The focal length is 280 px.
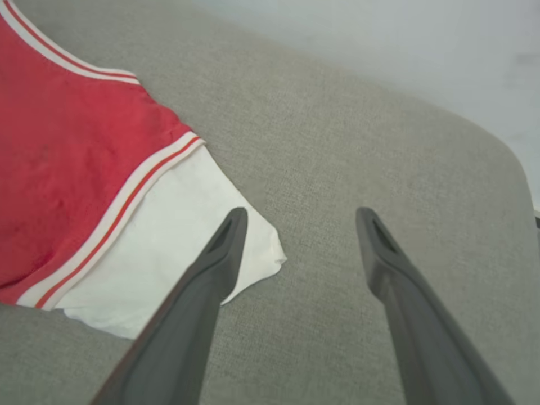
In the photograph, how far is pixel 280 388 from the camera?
0.587 feet

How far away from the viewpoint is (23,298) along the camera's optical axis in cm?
18.4

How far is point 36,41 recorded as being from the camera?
0.268 metres

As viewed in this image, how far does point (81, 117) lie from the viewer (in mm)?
237

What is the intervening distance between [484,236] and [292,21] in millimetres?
458

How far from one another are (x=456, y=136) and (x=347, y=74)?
155 millimetres

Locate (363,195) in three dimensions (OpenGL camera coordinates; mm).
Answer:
(86, 7, -246)

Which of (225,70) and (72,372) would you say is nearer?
(72,372)

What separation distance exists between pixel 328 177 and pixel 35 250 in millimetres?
224

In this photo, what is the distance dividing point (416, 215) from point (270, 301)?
15.8 centimetres

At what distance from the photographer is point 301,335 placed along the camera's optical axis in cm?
19.2

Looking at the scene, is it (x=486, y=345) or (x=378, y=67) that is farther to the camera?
(x=378, y=67)

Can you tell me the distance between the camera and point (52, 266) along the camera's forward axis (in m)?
0.192

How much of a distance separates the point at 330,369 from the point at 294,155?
175 mm

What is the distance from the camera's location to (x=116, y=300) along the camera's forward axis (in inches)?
7.48

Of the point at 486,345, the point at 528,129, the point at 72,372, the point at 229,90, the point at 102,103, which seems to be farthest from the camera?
the point at 528,129

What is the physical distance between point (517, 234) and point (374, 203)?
6.71 inches

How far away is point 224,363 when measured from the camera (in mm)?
182

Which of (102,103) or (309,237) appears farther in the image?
(102,103)

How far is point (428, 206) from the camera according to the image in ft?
0.827

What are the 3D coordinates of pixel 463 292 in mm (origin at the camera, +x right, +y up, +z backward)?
(170, -79, -221)

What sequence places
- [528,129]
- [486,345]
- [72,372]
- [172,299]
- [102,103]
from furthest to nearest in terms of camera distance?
[528,129], [102,103], [486,345], [72,372], [172,299]

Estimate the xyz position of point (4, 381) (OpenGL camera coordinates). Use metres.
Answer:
(-0.161, -0.108, -0.170)
